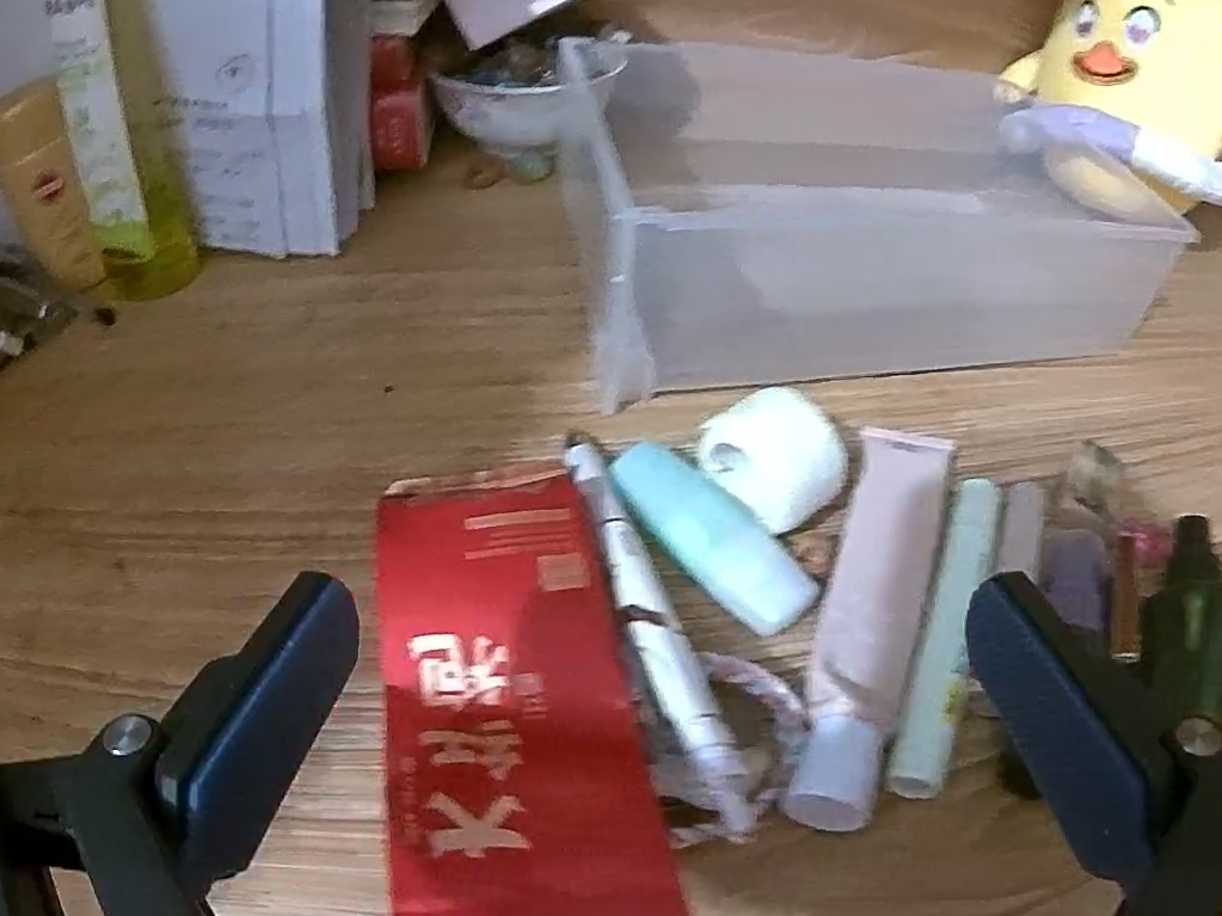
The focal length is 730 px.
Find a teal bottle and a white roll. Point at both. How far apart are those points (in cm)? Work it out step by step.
Teal bottle: pixel (711, 538), depth ~ 19.9 cm
White roll: pixel (775, 454), depth ~ 19.8 cm
Offset in the image plane ~ 2.9 cm
Depth offset = 19.9 - 19.8 = 0.1 cm
Distance = sqrt(offset in the image plane**2 + depth offset**2) = sqrt(2.9**2 + 0.1**2) = 2.9 cm
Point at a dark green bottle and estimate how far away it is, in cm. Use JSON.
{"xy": [1196, 625], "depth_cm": 15.6}
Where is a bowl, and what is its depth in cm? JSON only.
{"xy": [520, 102], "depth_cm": 32.8}
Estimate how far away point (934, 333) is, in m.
0.264
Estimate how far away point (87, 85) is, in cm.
20.2
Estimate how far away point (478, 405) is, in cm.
24.6
